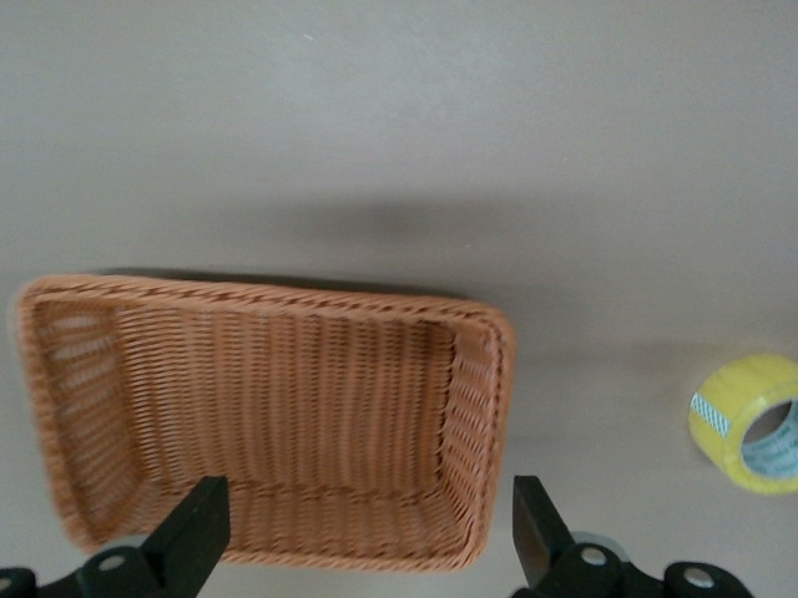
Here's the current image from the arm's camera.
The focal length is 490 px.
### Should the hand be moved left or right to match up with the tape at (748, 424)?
Right

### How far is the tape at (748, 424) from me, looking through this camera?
Roughly 38.6 centimeters

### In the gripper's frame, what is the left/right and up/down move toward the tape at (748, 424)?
Right 28.9 centimeters; down 5.4 centimeters

